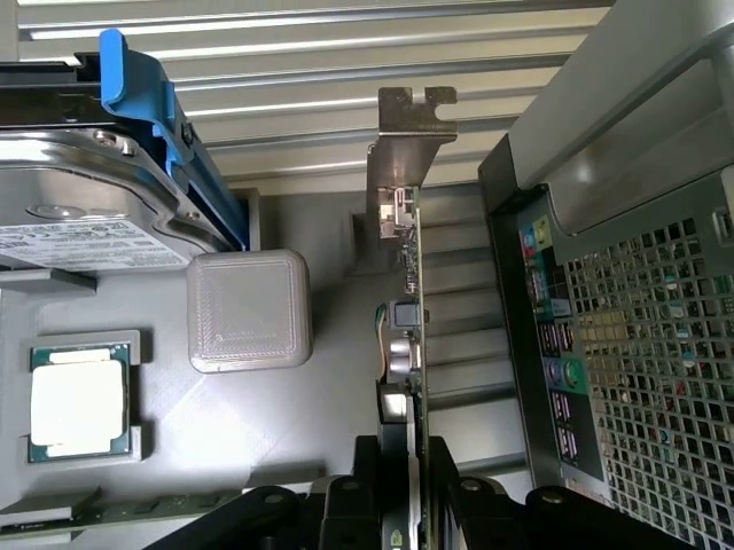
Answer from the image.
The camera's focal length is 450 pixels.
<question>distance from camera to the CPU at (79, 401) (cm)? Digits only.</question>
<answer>21.8</answer>
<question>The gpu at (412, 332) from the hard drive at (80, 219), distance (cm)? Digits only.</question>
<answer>11.2</answer>
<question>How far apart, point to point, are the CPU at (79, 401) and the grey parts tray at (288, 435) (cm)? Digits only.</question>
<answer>10.3</answer>
